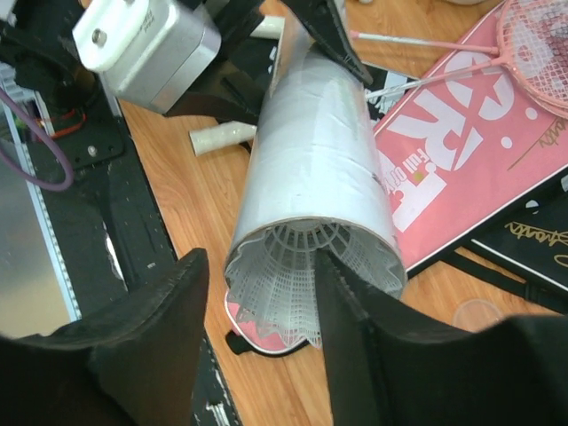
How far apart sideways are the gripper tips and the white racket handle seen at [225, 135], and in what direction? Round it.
Close to 4cm to the left.
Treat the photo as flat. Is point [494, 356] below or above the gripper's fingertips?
In the photo, point [494, 356] is below the gripper's fingertips.
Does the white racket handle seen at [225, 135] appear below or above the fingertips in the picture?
The white racket handle seen at [225, 135] appears above the fingertips in the picture.
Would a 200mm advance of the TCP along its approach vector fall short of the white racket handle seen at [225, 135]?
Yes.
